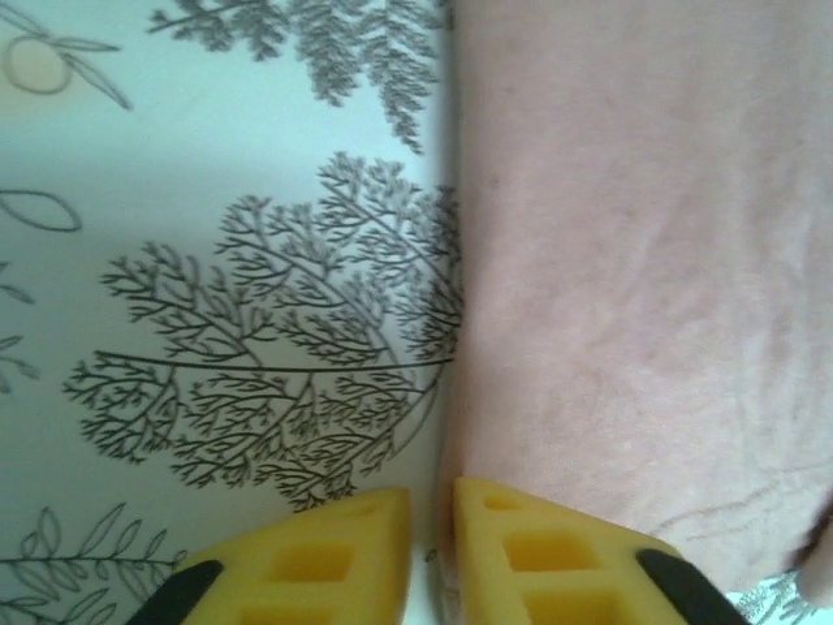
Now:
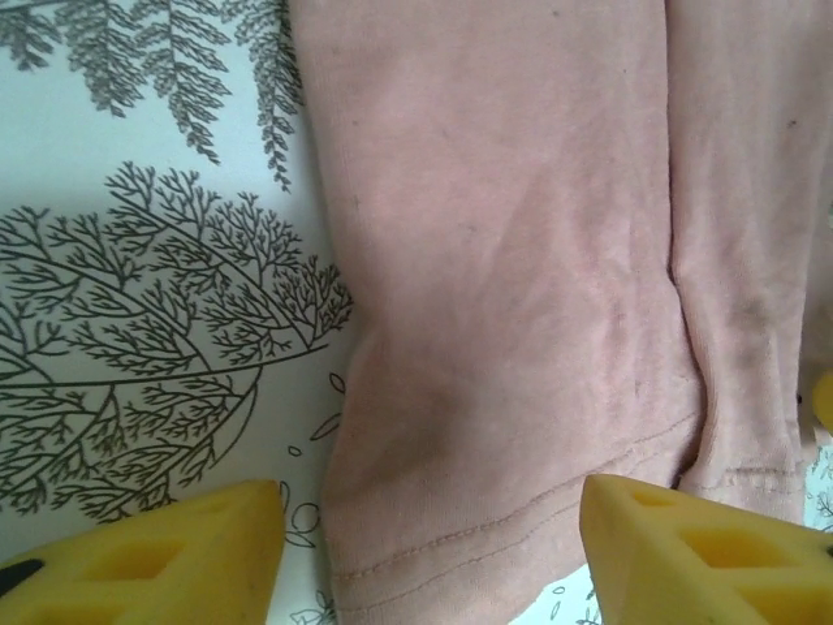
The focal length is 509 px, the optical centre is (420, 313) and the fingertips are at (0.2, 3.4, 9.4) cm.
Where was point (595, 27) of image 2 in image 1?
out of view
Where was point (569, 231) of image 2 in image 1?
[737, 224]
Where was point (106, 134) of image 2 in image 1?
[322, 124]
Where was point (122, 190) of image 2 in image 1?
[332, 181]
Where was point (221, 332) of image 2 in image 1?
[410, 327]
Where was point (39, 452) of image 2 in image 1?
[247, 431]
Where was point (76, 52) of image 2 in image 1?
[302, 42]
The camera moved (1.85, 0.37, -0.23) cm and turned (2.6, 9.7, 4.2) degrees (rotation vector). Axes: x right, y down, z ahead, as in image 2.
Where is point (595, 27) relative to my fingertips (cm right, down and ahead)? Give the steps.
In image 1: out of view, so can't triangulate
Depth ≈ 13.4 cm
Right of the camera = (x - centre x) · depth / focal length = (595 - 420) · 13.4 / 509 = 4.6 cm
Down from the camera = (y - centre y) · depth / focal length = (27 - 313) · 13.4 / 509 = -7.5 cm
Offset = (right, down, depth) - fingertips = (4.6, -7.5, 13.4) - (0.2, 3.4, 9.4) = (4.4, -10.9, 4.0) cm
Between the fingers? no
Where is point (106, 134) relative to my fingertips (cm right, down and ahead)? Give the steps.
In image 1: (322, 124)
Lens distortion: small
Without the rotation = (322, 124) rotated by (-2.6, -9.7, -4.2) degrees = (218, 152)
Shift in x = 218 - 106 = 112 px
Pixels from centre = 218 - 420 = -202 px
Depth = (focal length · move right - pixels from centre · move ahead) / shift = (509 · 1.85 - (-202) · (-0.23)) / 112 = (941.65 - 46.46) / 112 = 895.19 / 112 = 8.0 cm
Right of the camera = (x - centre x) · depth / focal length = (106 - 420) · 8.0 / 509 = -4.9 cm
Down from the camera = (y - centre y) · depth / focal length = (134 - 313) · 8.0 / 509 = -2.8 cm
Offset = (right, down, depth) - fingertips = (-4.9, -2.8, 8.0) - (0.2, 3.4, 9.4) = (-5.1, -6.2, -1.4) cm
Between the fingers? no
